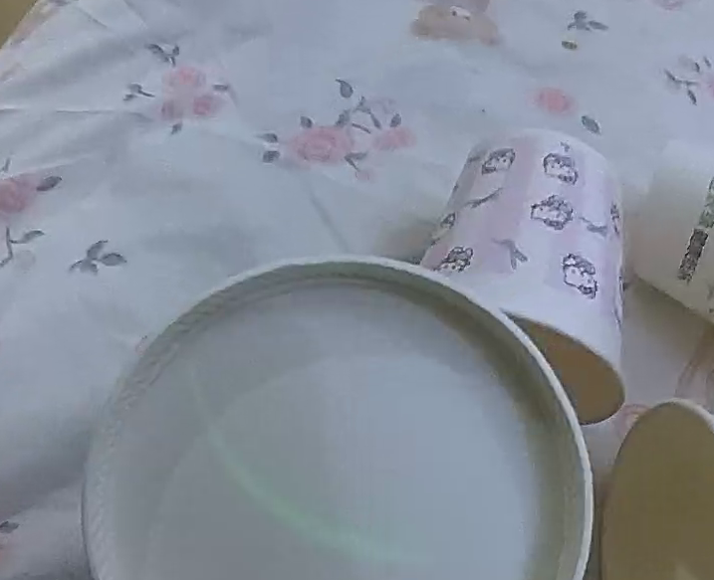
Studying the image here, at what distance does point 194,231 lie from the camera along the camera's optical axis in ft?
0.726

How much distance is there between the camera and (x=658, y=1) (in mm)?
280

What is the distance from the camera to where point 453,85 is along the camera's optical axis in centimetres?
24.9

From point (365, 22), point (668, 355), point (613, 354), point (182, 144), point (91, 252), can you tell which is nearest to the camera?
point (613, 354)

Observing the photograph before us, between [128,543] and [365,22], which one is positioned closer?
[128,543]

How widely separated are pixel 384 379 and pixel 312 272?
0.016m

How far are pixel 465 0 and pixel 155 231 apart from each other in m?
0.182

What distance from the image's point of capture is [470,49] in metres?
0.258

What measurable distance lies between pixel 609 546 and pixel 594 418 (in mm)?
42

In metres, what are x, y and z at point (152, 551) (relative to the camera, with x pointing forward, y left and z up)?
(0.060, 0.023, -0.028)

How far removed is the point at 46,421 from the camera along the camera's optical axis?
0.185 metres

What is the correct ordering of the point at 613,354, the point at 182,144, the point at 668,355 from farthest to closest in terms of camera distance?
the point at 182,144 > the point at 668,355 > the point at 613,354

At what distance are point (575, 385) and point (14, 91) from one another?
0.255 meters

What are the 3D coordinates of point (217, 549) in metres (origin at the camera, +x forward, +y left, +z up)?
(0.061, 0.015, -0.028)

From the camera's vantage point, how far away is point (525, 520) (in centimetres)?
6.4

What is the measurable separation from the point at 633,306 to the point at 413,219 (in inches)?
3.35

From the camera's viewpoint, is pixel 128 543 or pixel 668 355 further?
pixel 668 355

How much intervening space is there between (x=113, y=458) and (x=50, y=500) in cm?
13.9

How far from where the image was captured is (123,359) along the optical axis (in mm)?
198

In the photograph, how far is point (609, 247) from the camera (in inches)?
6.26

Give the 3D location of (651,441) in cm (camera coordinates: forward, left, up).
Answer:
(15.5, -8.4, -4.0)

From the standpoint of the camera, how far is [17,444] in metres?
0.180

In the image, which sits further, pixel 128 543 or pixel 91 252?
pixel 91 252
